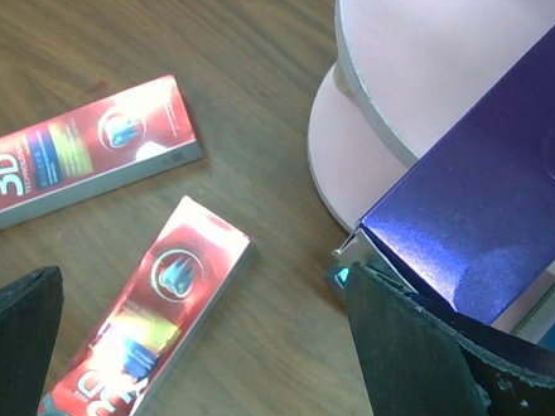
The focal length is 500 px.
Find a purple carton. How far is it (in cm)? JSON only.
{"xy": [503, 192], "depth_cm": 12.2}
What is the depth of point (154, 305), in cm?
33.0
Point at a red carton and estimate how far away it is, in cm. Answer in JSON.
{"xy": [181, 276], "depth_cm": 33.1}
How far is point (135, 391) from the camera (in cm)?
32.3
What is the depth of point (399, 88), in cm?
17.9
